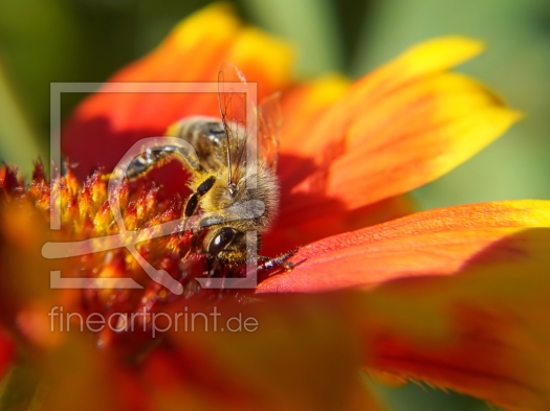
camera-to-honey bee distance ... 8.6 cm
